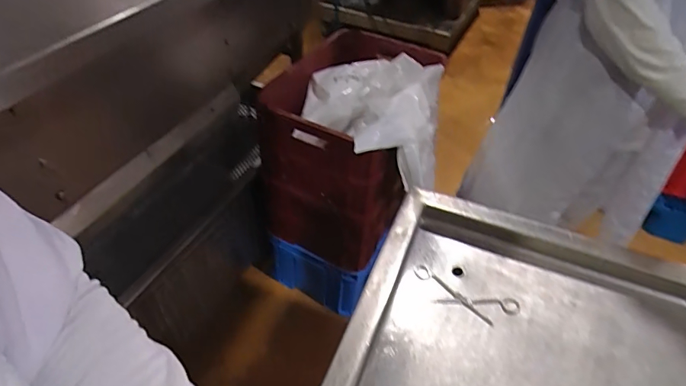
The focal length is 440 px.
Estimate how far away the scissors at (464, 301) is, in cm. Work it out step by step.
Edges: (413, 272), (519, 312)
Real span parallel to the image plane ≈ 17.4 cm
Apparent span = √((519 − 413)² + (312 − 272)²) = 113 px
Depth = focal length × real span / apparent span = 440 × 17.4 / 113 = 67.8 cm
